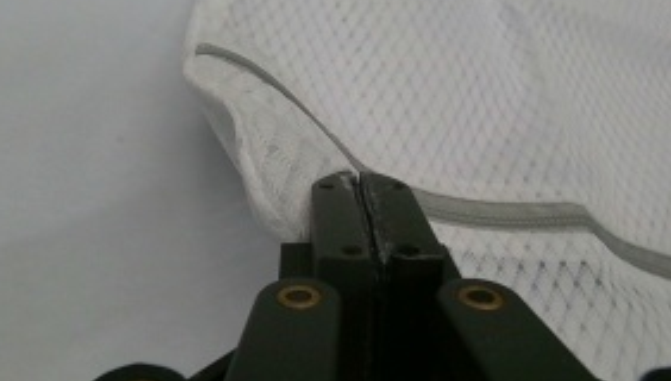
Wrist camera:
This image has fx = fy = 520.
### Estimate, in the real 3D scene, the distance from point (448, 108) to point (293, 122). In inches, please. Answer in JSON.
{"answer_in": 2.8}

### Tell me the distance between the camera and point (327, 329). In inches, please. Answer in JSON.
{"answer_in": 2.7}

### Need the closer of point (465, 134) and point (44, 36) to the camera. Answer in JSON.
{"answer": "point (44, 36)"}

### Give the depth of point (293, 122) relative to the camera. In inches, please. Answer in JSON.
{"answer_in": 6.6}

### What's the camera depth reading for point (619, 39)? In inches, please. Answer in JSON.
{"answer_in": 10.6}

### How far does point (448, 108) lie from the point of view of this shot? In inches, please. Answer in JSON.
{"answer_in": 8.1}

